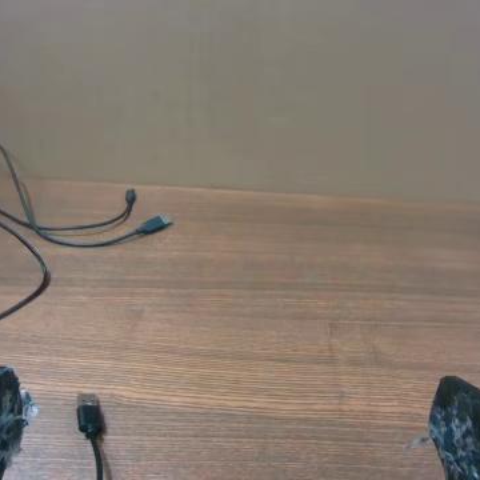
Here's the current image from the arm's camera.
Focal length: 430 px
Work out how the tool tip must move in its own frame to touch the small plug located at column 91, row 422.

You'd move 3.6 in to the left, 6.1 in down and 5.0 in forward.

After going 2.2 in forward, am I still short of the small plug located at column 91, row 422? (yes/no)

Yes.

